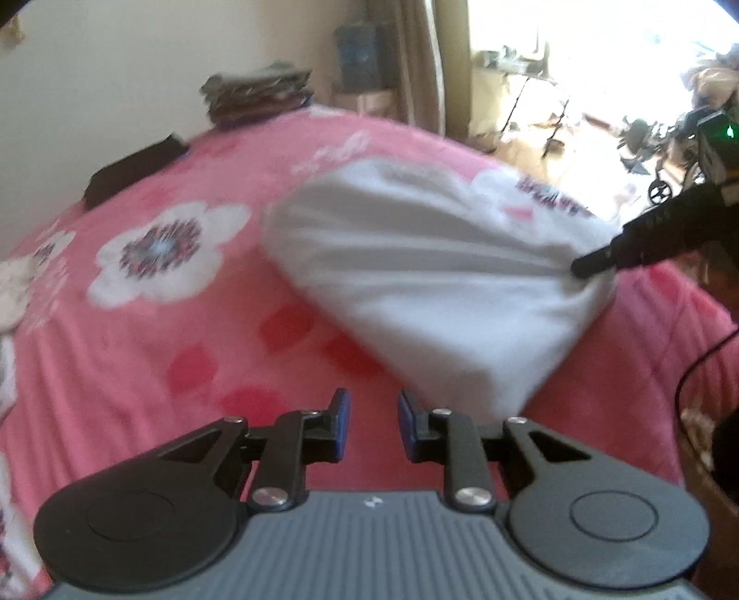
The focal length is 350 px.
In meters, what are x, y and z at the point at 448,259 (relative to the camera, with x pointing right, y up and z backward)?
(0.063, 0.046, -0.275)

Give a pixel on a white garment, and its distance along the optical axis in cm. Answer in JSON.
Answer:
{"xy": [439, 286], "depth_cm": 25.6}

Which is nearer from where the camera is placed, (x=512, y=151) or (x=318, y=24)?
(x=318, y=24)

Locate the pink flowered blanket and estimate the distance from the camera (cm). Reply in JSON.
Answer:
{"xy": [162, 351], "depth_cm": 27.1}

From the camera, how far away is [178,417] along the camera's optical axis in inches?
8.85

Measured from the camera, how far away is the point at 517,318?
229mm

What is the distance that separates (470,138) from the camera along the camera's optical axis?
6.088 ft

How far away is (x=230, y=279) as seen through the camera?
1.081 ft

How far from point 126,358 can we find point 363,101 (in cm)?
175.4

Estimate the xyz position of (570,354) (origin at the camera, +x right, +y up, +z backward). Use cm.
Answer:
(15.3, -3.0, -23.4)

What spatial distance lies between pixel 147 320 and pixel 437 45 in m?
1.807

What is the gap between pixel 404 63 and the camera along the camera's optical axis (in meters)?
1.424

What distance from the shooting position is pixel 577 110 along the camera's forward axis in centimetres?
196.7

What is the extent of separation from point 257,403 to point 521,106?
247.0cm

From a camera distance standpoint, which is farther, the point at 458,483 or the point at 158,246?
the point at 158,246

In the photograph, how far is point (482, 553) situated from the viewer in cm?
4.5

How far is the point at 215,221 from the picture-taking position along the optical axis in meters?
0.419

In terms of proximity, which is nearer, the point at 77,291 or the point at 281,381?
the point at 281,381

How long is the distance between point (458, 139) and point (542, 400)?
2.037 meters
